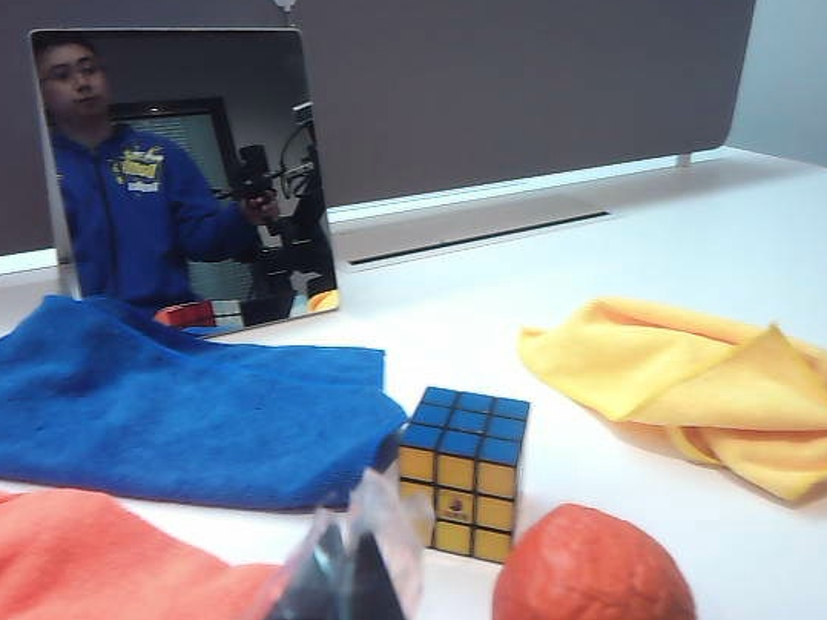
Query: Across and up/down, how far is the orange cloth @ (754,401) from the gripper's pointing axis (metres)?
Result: 0.202 m to the right and 0.178 m down
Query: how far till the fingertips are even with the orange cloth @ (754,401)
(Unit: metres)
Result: 0.254 m
